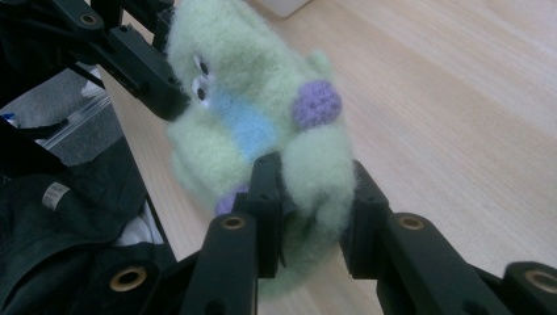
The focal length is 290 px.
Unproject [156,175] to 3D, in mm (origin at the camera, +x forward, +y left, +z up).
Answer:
(194, 82, -12)

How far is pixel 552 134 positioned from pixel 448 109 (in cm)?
4.5

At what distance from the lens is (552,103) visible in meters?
0.142

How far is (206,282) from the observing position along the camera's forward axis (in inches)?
1.97

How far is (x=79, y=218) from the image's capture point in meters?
0.296

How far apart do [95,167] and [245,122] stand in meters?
0.349

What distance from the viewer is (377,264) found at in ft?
0.244

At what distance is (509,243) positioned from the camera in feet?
0.403

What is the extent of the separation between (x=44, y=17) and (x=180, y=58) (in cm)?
4.7

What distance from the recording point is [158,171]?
195 mm

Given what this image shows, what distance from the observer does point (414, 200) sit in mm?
141

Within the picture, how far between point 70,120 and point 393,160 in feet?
4.864

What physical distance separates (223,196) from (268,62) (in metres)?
0.043

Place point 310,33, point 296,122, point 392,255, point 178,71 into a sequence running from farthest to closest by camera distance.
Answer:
point 310,33
point 178,71
point 296,122
point 392,255

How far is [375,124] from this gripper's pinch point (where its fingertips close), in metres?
0.075

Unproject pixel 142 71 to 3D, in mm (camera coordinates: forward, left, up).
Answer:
(110, 52, 33)

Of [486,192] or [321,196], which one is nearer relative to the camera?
[321,196]

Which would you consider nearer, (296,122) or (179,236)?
(296,122)

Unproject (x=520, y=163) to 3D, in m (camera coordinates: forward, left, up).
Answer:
(0.135, -0.116, -0.003)

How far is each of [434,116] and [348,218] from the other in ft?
0.361

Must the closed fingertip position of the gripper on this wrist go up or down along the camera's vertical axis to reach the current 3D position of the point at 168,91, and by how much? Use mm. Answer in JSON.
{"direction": "up", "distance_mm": 32}

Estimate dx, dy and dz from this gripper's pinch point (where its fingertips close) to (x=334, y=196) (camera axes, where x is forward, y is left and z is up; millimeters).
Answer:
(-34, -7, -4)

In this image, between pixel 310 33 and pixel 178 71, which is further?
pixel 310 33

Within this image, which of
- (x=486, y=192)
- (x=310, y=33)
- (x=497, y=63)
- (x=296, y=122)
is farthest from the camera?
(x=310, y=33)

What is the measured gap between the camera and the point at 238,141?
0.297 feet

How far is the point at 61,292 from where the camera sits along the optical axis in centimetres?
23.7

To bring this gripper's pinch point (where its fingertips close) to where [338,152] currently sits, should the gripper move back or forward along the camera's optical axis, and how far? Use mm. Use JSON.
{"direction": "back", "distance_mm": 30}
